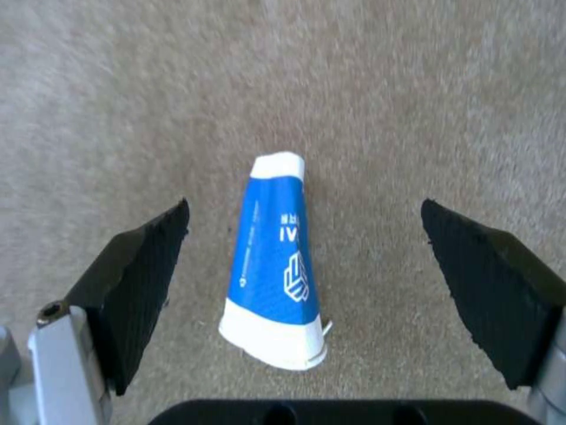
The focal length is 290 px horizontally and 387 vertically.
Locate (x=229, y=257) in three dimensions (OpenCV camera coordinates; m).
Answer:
(-0.048, 0.031, 0.251)

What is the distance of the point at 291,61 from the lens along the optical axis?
0.910 feet

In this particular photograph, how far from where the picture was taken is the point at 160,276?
98 mm

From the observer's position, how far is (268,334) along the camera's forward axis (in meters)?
0.199

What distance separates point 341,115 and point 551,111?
0.193 metres

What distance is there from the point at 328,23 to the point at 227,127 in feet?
0.412

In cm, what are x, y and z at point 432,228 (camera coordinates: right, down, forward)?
(6.1, 0.6, 11.8)

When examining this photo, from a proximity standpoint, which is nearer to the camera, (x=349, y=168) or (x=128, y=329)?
(x=128, y=329)

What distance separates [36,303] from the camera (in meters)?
0.252

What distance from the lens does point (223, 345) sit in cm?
24.0

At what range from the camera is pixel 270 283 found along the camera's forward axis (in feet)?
0.669

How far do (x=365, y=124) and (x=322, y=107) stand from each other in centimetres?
4.1

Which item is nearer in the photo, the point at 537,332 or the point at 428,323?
the point at 537,332

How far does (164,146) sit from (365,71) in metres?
0.198

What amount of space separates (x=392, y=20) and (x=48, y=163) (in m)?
0.348

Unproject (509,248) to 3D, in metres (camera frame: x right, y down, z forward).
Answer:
(0.067, 0.009, 0.085)

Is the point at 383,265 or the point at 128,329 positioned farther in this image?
the point at 383,265

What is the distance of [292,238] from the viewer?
204 millimetres

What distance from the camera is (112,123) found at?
0.275 meters

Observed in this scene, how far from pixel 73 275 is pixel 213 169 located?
0.468 feet

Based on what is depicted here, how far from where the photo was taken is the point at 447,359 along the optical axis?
233 millimetres
